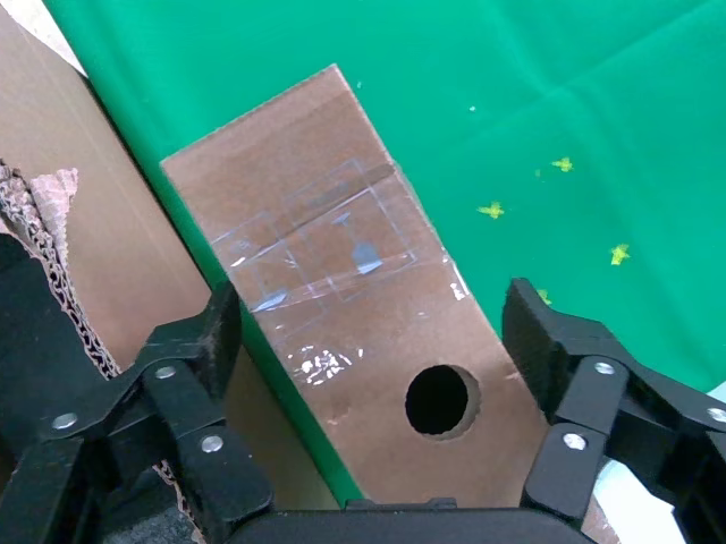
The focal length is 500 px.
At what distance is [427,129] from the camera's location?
36.6cm

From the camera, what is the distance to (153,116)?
1.120ft

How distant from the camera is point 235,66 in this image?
34.6 centimetres

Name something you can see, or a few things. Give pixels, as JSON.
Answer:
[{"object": "cardboard box", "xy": [346, 295]}]

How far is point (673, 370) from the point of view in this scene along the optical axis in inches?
16.09

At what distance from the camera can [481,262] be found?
381 mm

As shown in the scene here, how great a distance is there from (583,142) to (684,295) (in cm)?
14.9

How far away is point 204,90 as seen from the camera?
0.34m

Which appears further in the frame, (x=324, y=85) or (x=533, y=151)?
(x=533, y=151)

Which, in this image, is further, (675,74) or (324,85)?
(675,74)

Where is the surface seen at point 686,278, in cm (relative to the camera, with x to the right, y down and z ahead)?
(25.6, 0.5, 40.1)

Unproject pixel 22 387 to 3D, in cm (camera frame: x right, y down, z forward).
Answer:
(-25.8, 8.7, 35.7)

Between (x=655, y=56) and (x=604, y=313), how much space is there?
0.20 metres

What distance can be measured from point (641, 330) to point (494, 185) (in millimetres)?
169

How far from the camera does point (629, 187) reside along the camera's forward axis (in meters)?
0.39

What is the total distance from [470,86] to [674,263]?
8.39 inches

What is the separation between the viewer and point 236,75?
34.6 centimetres
